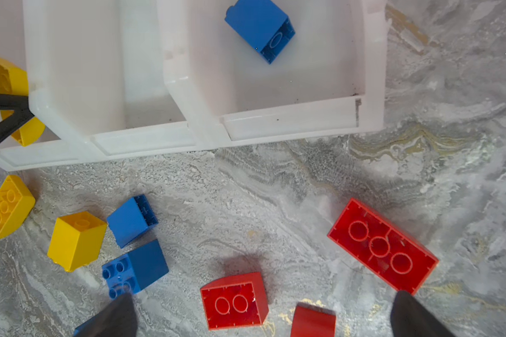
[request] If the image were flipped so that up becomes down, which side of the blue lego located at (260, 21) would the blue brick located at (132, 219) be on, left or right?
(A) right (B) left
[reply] (B) left
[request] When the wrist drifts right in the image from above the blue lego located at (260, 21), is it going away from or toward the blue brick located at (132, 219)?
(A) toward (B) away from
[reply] (B) away from
